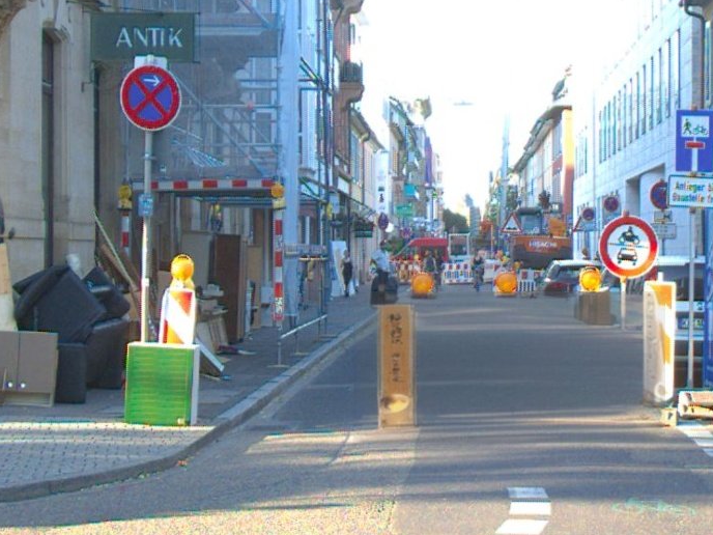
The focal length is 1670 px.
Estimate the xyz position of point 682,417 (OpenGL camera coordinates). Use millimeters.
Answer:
(3188, -1392, -16261)

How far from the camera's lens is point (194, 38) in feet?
68.5

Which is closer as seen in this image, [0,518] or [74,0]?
[0,518]

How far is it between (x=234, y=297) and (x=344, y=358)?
2626mm

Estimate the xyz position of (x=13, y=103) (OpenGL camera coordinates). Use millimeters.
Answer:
(-3566, 1630, -17604)

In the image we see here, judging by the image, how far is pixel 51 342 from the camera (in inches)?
666

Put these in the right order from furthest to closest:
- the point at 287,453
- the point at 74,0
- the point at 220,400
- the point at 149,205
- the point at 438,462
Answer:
the point at 149,205 > the point at 74,0 > the point at 220,400 > the point at 287,453 > the point at 438,462

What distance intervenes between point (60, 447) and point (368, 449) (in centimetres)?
245

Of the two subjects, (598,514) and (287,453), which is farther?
(287,453)

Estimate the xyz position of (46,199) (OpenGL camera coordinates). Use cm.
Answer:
(-348, 73, -1898)

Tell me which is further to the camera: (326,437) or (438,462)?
(326,437)

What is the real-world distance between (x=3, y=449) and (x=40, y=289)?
174 inches

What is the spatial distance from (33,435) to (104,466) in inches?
75.1

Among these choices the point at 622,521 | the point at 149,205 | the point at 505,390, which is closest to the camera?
the point at 622,521

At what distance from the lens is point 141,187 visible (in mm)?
22833

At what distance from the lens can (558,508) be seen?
10.2 metres

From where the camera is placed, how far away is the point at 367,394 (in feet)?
64.2

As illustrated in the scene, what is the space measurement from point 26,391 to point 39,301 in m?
0.99

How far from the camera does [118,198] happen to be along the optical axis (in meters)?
23.7

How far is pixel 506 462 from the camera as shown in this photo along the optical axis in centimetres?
1252

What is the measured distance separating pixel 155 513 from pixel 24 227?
8.11m

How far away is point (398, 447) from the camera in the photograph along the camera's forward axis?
13.8 metres

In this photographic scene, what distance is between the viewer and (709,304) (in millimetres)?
18171
